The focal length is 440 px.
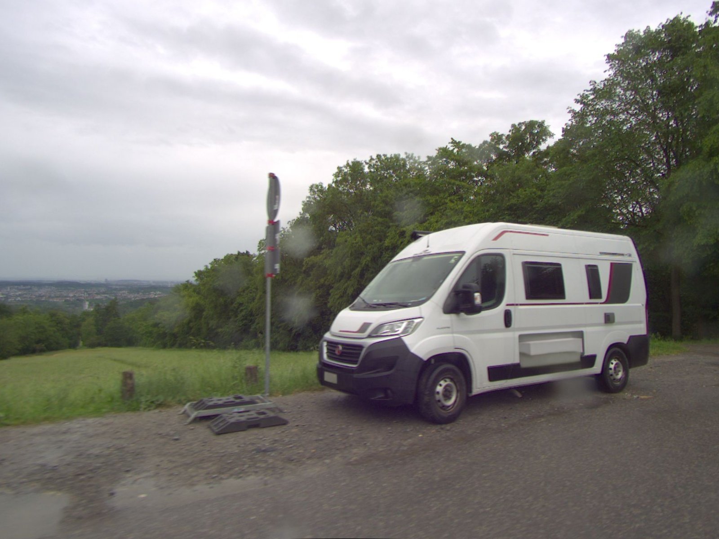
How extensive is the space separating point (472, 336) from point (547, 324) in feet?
4.68

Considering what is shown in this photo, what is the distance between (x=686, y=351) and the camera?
37.0 feet

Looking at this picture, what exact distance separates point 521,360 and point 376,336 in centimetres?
220

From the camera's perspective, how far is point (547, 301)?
6193 millimetres

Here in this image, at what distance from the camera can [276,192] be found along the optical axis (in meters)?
5.76

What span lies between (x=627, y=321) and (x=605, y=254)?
1095 millimetres

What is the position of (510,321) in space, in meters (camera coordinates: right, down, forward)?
(1.95, 0.65, 5.78)

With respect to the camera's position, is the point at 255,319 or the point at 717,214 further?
the point at 255,319

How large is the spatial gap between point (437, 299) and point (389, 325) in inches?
25.4

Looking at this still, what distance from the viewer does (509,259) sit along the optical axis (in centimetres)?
590

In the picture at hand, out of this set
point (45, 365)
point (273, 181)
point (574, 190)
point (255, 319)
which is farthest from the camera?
point (255, 319)

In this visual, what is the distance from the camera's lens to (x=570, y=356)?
627 cm

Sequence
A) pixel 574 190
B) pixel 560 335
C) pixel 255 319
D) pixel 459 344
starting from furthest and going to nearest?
pixel 255 319 → pixel 574 190 → pixel 560 335 → pixel 459 344

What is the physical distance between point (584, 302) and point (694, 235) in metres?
13.5

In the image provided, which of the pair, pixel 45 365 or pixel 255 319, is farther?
pixel 255 319

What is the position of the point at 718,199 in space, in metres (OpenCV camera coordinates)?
(13.23, -2.48, 16.68)

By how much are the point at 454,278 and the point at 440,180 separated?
97.6ft

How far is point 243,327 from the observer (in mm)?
79149

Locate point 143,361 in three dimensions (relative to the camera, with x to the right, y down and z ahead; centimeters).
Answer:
(-2348, 957, 4724)

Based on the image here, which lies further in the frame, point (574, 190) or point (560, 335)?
point (574, 190)

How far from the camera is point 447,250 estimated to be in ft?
18.8

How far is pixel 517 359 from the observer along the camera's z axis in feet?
19.3

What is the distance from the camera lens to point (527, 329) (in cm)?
592
